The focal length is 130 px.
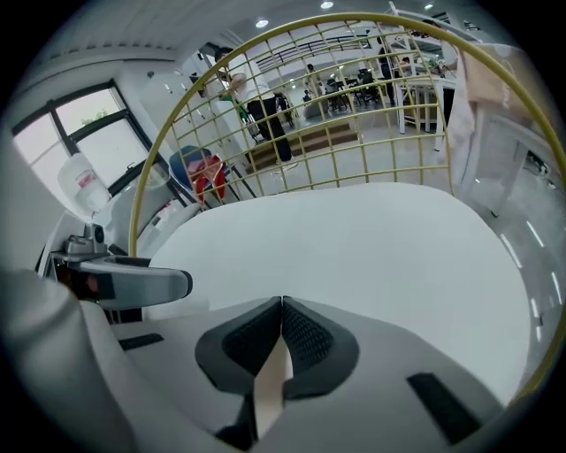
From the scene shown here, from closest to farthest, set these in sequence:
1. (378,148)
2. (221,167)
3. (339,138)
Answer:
1. (221,167)
2. (378,148)
3. (339,138)

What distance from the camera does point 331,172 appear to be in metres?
1.18

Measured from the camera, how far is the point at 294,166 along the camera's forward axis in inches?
61.16

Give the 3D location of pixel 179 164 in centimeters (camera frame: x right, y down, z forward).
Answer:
(-93.4, -59.5, 95.4)

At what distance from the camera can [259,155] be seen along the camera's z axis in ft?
6.87

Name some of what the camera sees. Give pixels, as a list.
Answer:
- cushion (354,248)

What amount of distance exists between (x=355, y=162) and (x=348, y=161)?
81 millimetres

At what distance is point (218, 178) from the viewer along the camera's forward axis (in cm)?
97.4

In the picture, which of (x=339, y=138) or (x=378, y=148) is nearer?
(x=378, y=148)

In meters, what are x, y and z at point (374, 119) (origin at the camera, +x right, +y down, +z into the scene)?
(1.570, -1.872, 1.604)

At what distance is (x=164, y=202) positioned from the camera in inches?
27.02

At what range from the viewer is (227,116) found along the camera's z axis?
5.389 feet

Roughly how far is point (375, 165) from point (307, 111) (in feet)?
9.97

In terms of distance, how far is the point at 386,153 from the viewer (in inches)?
41.19

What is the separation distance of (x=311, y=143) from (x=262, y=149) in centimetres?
90.7

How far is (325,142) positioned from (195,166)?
5.314 ft

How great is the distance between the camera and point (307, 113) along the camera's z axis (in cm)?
279.0
